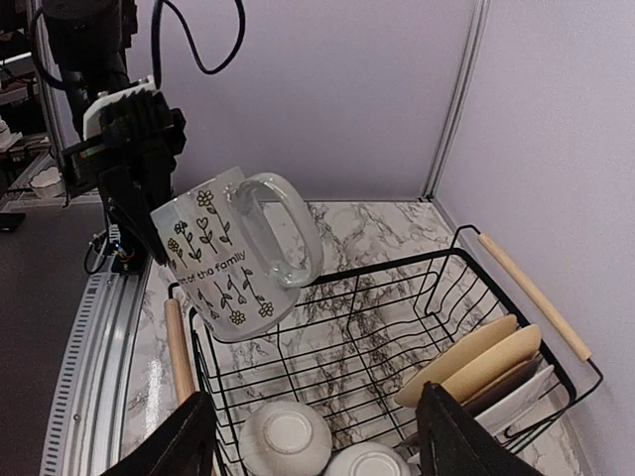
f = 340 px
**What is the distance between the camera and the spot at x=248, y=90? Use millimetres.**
716 mm

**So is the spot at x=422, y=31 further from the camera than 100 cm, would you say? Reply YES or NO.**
NO

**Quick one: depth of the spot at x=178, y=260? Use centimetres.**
23.0 cm

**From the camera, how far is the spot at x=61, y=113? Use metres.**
0.617 m

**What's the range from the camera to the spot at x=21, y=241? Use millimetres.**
627 mm

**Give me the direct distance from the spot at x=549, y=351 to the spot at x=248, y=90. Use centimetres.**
75.4 cm

